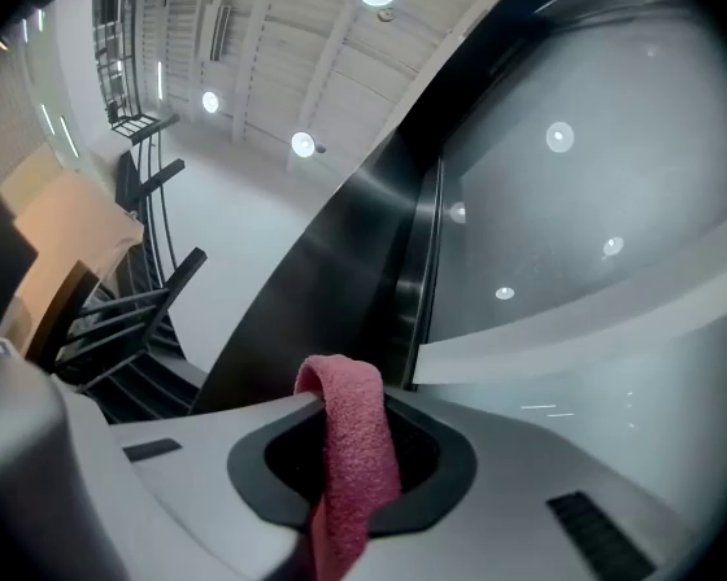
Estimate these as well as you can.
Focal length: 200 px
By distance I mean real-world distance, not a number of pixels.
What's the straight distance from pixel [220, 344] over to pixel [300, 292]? They're about 4.40 m apart.
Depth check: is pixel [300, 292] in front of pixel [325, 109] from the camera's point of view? yes
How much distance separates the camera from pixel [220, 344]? I'd say 3.47 m.
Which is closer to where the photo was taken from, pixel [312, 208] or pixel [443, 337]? Pixel [443, 337] sits closer.
